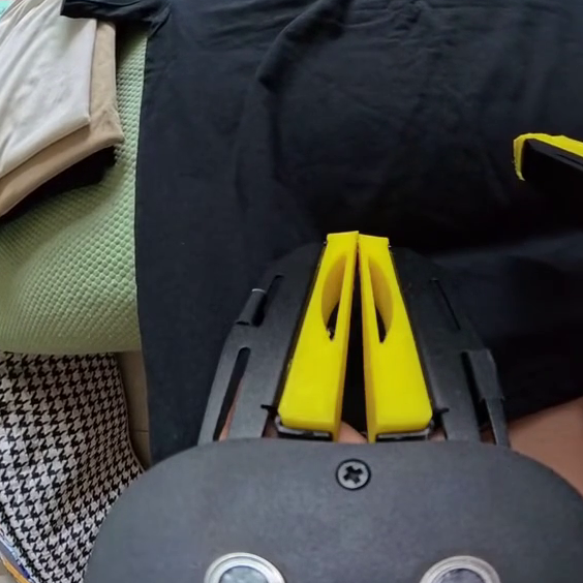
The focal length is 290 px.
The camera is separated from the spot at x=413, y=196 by 19.0 cm.
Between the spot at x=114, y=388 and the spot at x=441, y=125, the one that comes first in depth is the spot at x=441, y=125.
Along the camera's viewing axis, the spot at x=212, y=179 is 21.5 cm out.
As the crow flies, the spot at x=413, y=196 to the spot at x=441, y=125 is 6.6 cm.
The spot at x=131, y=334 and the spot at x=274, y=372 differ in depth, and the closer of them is the spot at x=274, y=372.
